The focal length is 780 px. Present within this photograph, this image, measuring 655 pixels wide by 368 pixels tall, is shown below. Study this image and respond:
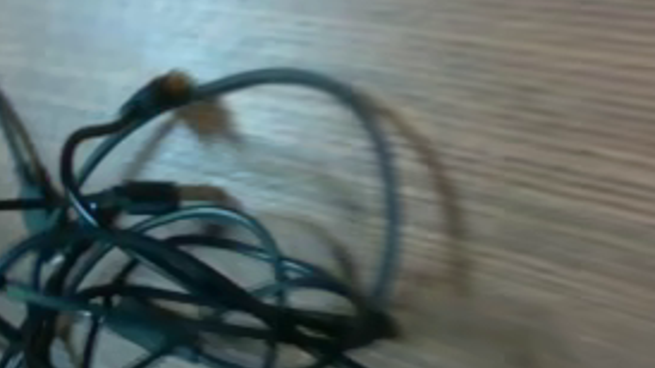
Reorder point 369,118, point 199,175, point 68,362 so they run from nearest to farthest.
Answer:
point 369,118 → point 199,175 → point 68,362

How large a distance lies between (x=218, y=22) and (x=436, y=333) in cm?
11.9

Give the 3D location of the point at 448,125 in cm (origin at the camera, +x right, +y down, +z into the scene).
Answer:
(3.2, -1.6, 22.9)

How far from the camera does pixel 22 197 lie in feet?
0.934

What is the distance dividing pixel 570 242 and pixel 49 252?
0.576 ft

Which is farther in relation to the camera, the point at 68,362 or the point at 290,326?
the point at 68,362

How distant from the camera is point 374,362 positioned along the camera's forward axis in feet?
0.775

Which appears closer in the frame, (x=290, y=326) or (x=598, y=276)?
(x=598, y=276)

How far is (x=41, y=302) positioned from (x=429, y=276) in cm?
14.2

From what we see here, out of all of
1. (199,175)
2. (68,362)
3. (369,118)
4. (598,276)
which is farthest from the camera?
(68,362)

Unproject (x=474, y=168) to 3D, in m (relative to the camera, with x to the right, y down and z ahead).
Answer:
(0.039, -0.004, 0.227)

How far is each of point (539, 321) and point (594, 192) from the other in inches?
1.45

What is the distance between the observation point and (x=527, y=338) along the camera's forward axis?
22.2 cm

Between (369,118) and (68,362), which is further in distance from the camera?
(68,362)

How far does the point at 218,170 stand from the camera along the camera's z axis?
25.5 cm

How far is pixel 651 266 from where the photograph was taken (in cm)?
21.2

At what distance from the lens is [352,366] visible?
239 millimetres

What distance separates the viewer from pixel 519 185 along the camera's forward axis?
223 millimetres

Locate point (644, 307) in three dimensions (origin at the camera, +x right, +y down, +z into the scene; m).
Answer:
(0.079, 0.032, 0.212)

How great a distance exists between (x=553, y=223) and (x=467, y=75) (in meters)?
0.047

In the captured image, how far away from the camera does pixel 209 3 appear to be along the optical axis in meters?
0.256

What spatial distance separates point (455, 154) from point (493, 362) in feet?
0.195

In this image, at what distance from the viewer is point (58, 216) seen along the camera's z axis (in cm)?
27.8
